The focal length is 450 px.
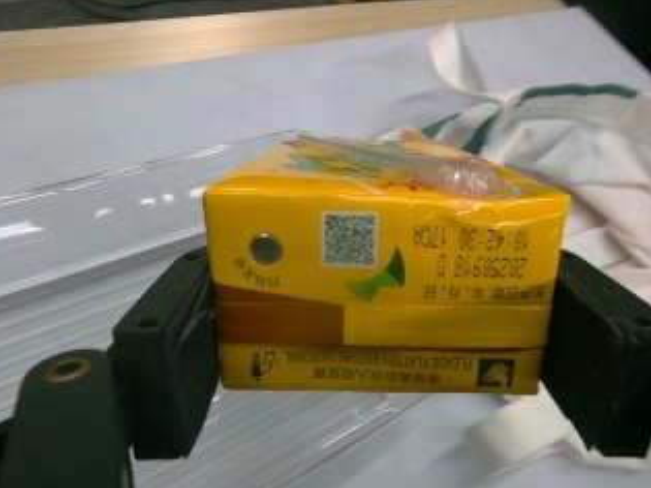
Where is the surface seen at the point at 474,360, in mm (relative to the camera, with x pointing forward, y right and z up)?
(85, 28, -22)

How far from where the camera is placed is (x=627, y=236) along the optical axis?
363mm

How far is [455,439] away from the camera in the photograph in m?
0.270

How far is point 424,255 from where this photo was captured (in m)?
0.078

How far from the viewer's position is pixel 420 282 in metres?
0.080

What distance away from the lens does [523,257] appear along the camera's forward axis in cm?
7.9

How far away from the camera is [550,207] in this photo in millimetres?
76

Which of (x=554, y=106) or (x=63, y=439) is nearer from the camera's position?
(x=63, y=439)

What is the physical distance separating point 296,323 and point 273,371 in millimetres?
11

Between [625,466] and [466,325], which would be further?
[625,466]

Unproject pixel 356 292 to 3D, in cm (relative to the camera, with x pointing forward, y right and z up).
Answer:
(8.1, 0.6, -0.9)

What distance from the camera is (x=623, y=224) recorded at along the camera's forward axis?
14.36 inches

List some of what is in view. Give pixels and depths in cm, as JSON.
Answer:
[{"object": "yellow drink carton", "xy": [379, 276], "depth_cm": 8.0}]

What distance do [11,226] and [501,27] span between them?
1.692 feet

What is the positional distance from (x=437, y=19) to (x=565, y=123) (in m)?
0.236

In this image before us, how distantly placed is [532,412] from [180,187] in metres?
0.251

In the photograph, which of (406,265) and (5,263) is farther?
(5,263)

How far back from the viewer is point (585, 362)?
7.5cm
